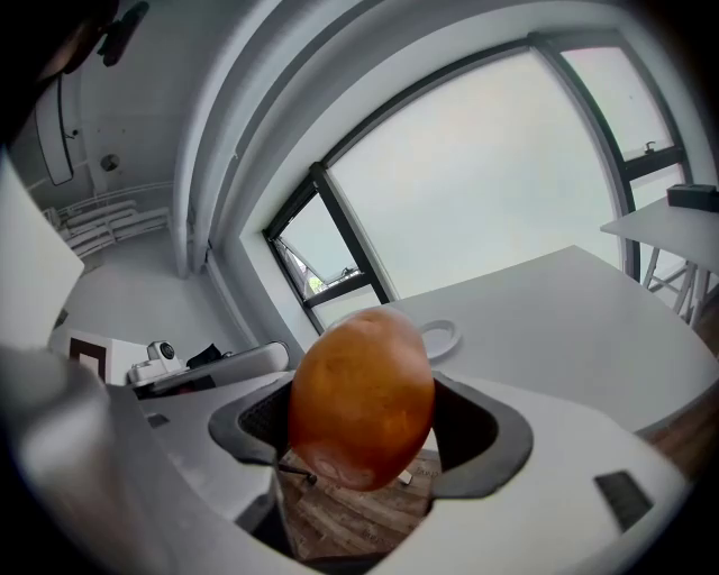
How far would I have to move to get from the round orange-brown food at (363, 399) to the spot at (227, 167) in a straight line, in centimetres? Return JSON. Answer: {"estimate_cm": 137}
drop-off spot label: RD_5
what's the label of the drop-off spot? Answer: the drop-off spot is labelled RD_5.
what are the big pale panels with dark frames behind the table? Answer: they're windows, and the glass looks frosted.
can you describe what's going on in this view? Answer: a gripper with dark-edged fingers is holding a shiny orange-brown rounded item in a bright room. behind it there's a pale table with a white ring-shaped thing on it, and large frosted windows with dark frames. pipes run along the ceiling, and some wood-look floor shows below.
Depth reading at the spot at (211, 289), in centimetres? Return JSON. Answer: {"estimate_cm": 180}
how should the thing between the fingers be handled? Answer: hold it gently but securely, since its smooth, rounded surface could slip or get bruised.
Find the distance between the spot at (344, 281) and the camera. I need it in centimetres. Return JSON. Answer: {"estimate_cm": 130}
